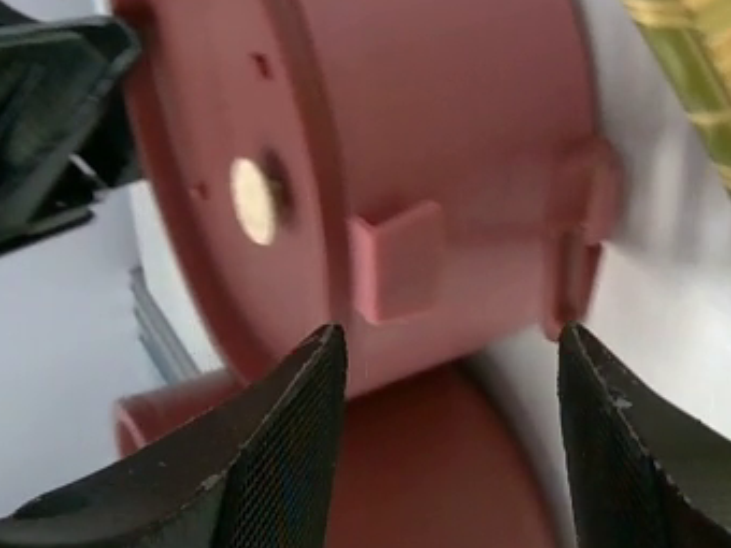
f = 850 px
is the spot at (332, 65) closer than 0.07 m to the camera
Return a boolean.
False

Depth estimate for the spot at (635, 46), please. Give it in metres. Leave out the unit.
0.166

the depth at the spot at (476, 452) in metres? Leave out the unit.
0.237

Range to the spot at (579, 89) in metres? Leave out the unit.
0.174

